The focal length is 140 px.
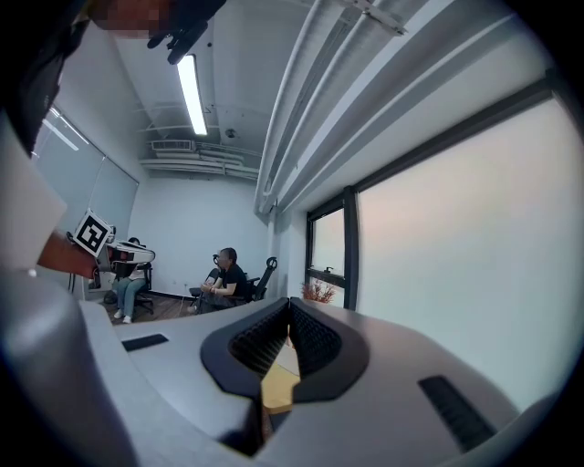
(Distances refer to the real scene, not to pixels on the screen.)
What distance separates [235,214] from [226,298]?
183.6cm

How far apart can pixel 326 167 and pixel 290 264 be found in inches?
52.38

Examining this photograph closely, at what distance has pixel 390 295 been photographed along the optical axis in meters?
0.797

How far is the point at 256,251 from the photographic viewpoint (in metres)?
2.861

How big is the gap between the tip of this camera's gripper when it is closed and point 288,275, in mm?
1871

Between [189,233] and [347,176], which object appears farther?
[189,233]

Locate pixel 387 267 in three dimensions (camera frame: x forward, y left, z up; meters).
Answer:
(0.855, -0.683, -0.242)

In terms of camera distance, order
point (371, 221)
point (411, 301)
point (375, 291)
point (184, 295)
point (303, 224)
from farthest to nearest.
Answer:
point (184, 295) > point (303, 224) > point (371, 221) > point (375, 291) > point (411, 301)

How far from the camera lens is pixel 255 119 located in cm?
188.7

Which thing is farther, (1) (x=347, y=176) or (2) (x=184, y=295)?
(2) (x=184, y=295)

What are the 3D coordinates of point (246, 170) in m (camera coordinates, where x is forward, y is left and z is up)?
(2.518, 0.878, 1.256)

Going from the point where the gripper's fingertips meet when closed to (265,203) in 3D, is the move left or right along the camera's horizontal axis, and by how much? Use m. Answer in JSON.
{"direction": "left", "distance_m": 0.437}

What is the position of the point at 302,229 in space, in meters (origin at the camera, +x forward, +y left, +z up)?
(2.023, -0.163, 0.063)

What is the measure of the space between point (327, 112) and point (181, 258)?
327.7cm

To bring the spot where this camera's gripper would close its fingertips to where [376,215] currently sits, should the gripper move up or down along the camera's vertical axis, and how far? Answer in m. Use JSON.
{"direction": "up", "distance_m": 0.195}

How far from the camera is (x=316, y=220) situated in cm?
185.7

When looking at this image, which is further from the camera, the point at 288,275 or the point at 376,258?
the point at 288,275

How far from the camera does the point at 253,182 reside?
3012mm

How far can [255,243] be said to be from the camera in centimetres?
287.5

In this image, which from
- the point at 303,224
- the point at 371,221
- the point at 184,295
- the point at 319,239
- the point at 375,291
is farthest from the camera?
the point at 184,295

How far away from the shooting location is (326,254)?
1.633m

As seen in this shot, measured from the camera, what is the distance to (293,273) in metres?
1.917

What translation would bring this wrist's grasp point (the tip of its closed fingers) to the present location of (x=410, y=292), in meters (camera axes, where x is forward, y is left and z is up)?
(0.554, -0.740, -0.310)

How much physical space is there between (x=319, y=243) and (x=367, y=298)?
3.045ft

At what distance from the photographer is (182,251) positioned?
2415mm

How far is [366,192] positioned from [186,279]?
10.982ft

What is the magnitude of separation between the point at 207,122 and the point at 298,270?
301.3cm
